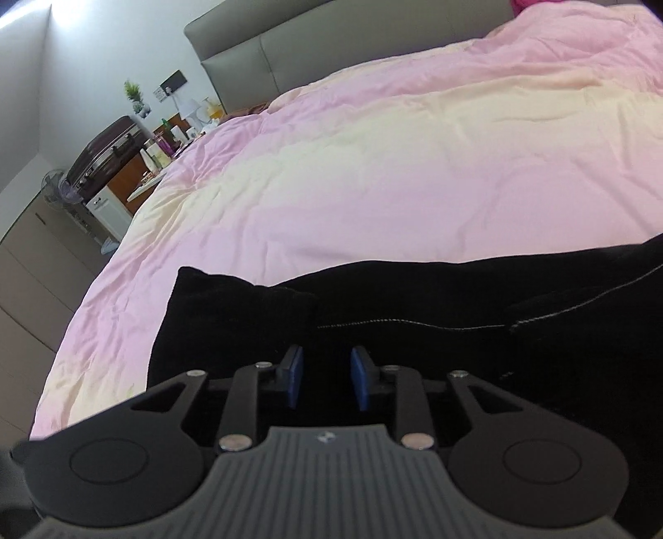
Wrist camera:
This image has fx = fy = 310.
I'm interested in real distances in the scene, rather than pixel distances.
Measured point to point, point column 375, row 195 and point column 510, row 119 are 20.1 cm apart.
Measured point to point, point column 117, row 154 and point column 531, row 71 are 188.4 cm apart.
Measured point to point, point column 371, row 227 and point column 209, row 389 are 23.0 cm apart.
